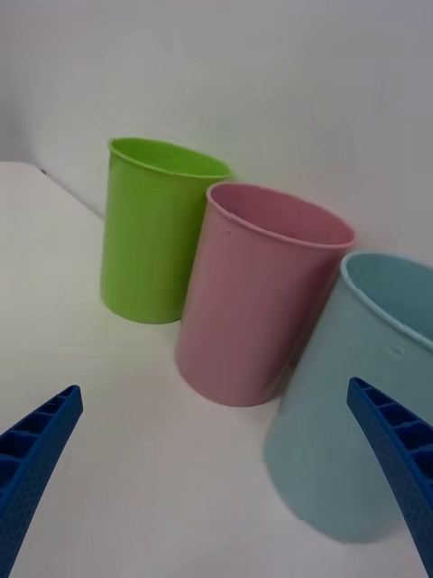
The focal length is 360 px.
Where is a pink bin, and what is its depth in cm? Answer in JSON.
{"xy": [257, 274], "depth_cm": 33.0}
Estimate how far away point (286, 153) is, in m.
0.45
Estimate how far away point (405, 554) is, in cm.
32.4
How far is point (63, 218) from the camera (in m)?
0.74
